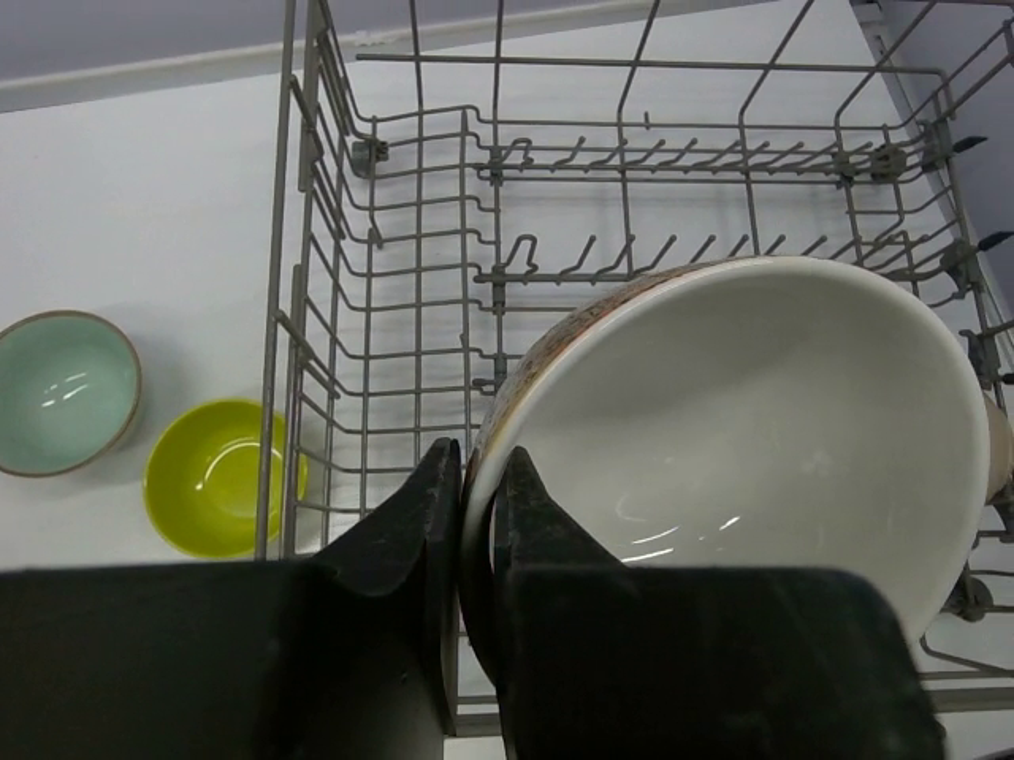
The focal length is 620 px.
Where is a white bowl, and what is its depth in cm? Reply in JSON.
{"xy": [769, 412], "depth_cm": 15.7}
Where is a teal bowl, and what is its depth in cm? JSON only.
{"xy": [68, 363], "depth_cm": 46.6}
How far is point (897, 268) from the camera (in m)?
0.519
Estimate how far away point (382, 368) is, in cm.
49.0
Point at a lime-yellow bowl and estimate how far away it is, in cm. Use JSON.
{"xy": [202, 467], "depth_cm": 47.0}
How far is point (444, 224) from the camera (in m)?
0.521
